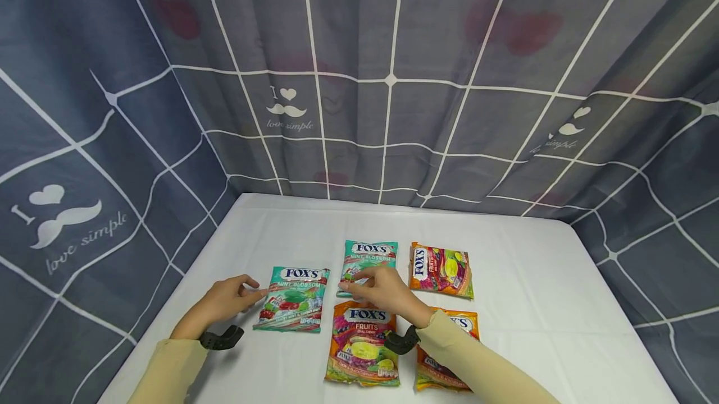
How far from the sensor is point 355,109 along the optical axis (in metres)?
0.550

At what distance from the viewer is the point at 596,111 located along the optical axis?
1.682 feet

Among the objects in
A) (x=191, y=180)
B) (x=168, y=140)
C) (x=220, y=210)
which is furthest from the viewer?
(x=220, y=210)

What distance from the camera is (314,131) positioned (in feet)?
2.029

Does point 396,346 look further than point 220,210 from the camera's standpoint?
No

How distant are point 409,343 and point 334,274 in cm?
25.6

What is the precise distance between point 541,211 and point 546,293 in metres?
0.273

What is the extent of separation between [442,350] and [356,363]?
17.2 centimetres

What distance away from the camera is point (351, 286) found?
0.477m

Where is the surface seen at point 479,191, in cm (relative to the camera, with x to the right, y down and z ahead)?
(31.3, -3.1, 69.5)

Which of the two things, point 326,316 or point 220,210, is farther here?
point 220,210

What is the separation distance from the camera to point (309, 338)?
519 millimetres

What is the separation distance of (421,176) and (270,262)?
45.7 cm

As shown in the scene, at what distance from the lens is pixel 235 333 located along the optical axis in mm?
426

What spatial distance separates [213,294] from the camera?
1.495 ft

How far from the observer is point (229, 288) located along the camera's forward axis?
0.475 meters

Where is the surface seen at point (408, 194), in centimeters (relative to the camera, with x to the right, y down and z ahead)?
(13.3, -2.5, 75.9)

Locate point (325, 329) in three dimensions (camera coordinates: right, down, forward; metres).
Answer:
(-0.076, 0.291, 0.532)

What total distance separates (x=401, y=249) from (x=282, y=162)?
413mm

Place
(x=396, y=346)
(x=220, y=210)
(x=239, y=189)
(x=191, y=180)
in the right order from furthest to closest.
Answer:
1. (x=239, y=189)
2. (x=220, y=210)
3. (x=191, y=180)
4. (x=396, y=346)

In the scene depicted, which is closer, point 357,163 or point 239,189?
point 357,163

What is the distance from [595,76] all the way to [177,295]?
937 millimetres

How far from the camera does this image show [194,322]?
15.72 inches
